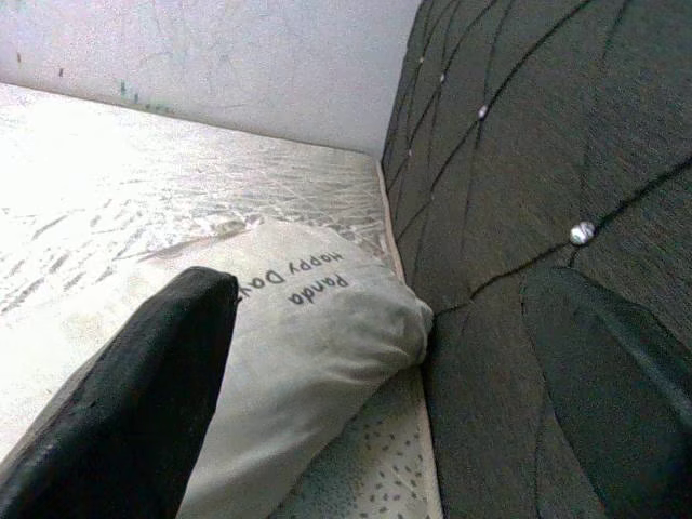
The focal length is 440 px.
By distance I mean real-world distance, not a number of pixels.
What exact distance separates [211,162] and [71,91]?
2.007 feet

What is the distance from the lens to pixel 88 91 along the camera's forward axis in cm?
133.7

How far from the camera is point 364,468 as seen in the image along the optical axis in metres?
0.49

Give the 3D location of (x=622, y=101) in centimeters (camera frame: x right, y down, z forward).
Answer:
(18.8, -10.6, 30.0)

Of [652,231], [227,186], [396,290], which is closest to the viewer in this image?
[652,231]

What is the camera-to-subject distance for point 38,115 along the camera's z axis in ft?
3.79

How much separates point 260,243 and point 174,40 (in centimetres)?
99.8

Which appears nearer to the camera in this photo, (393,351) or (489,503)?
(489,503)

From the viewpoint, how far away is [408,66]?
114.9 centimetres

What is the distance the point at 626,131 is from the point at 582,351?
0.27 m

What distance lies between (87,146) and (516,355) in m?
1.08

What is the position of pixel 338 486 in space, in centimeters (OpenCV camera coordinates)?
(-0.8, 24.4, 46.4)

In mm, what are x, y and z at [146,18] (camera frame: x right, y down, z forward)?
(-563, -666, 1231)

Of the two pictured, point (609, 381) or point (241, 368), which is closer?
point (609, 381)

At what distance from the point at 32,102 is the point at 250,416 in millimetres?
1292

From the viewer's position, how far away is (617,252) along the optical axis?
0.909ft

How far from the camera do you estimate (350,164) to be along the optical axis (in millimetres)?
1278

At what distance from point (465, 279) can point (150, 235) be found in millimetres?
573

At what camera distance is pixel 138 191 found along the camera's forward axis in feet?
3.02

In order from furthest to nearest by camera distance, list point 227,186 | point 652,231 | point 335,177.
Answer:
1. point 335,177
2. point 227,186
3. point 652,231

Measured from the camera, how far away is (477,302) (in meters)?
0.47

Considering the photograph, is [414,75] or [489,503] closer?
[489,503]

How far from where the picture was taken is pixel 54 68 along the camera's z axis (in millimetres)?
1309
